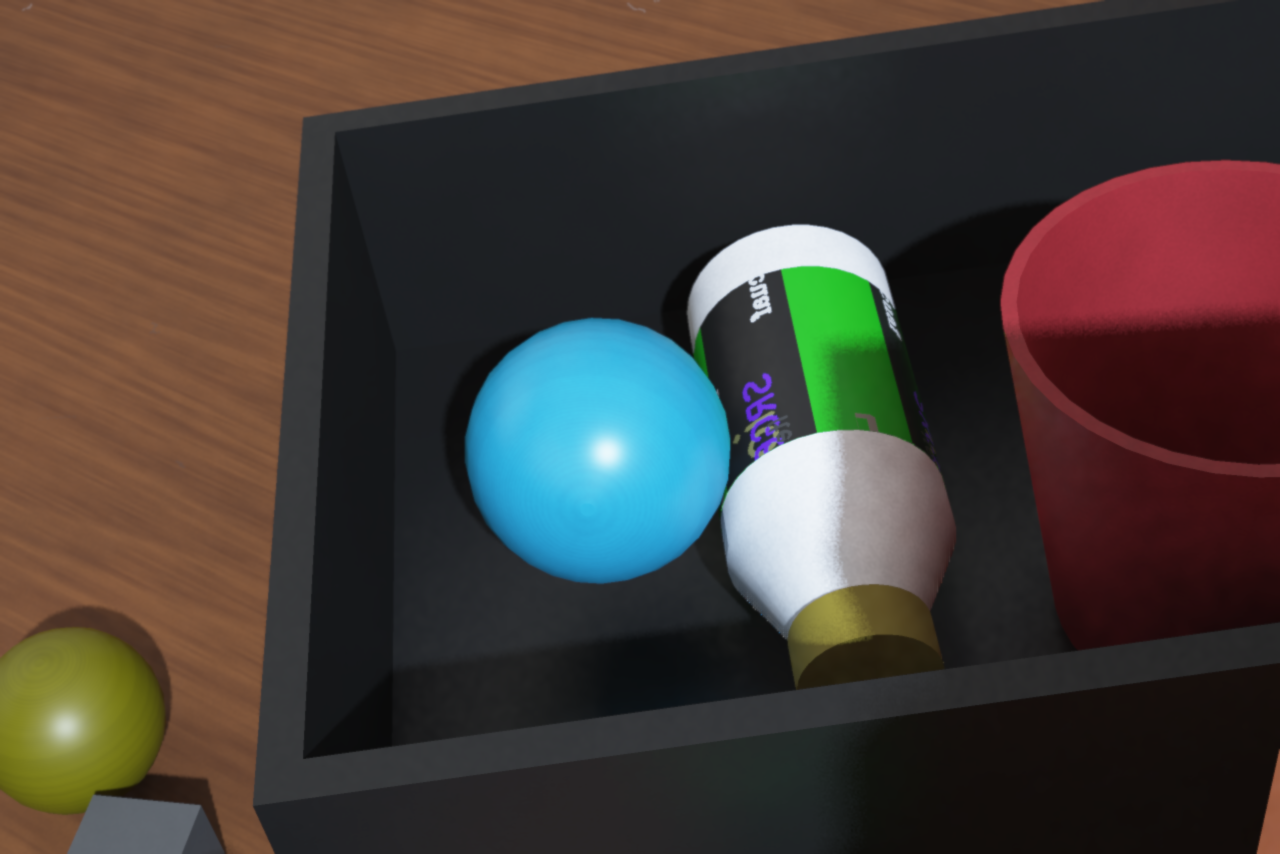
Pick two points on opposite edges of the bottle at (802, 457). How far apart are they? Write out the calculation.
Physical size ≈ 4.4 cm
Opposite edges: (729, 469), (930, 437)
Size in pixels = √((930 − 729)² + (469 − 437)²) = 204 px
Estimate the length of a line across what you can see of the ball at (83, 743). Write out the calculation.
Physical size ≈ 3.8 cm
Opposite edges: (83, 628), (83, 812)
Size in pixels = 812 − 628 = 184 px
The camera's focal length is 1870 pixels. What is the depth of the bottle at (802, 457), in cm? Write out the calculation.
Depth = focal length × physical size / size in pixels = 1870 × 4.4 / 204 = 40.3 cm
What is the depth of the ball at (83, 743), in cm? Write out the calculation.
Depth = focal length × physical size / size in pixels = 1870 × 3.8 / 184 = 38.6 cm
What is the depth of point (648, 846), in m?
0.33
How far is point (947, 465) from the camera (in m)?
0.45
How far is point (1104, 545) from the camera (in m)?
0.36
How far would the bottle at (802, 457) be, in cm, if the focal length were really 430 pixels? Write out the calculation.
Depth = focal length × physical size / size in pixels = 430 × 4.4 / 204 = 9.3 cm
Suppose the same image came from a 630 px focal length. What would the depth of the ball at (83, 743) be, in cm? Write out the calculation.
Depth = focal length × physical size / size in pixels = 630 × 3.8 / 184 = 13.0 cm
